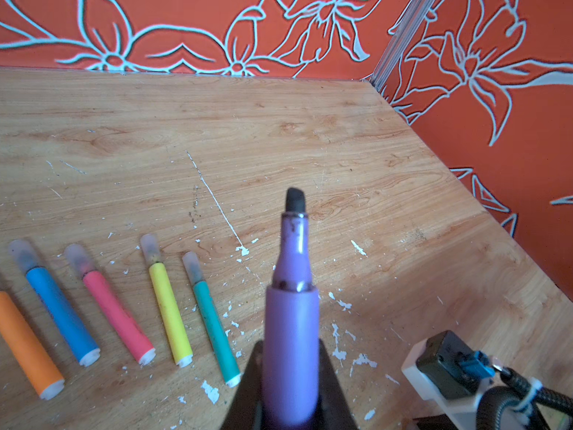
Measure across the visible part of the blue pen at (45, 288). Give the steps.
Actual size ≈ 13.8 cm
Endpoints: (14, 240), (93, 362)
Size in pixels = √((93 − 14)² + (362 − 240)²) = 145 px
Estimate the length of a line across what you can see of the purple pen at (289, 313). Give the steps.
Actual size ≈ 1.4 cm
Endpoints: (265, 313), (318, 314)
Size in pixels = √((318 − 265)² + (314 − 313)²) = 53 px
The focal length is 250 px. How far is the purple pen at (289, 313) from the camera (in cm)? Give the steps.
Depth = focal length × actual size / size in pixels = 250 × 1.4 / 53 = 6.6 cm
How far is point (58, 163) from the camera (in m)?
0.30
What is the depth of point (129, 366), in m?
0.22
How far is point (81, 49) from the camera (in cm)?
40.7
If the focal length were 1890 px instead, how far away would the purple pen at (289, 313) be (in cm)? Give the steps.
Depth = focal length × actual size / size in pixels = 1890 × 1.4 / 53 = 49.9 cm
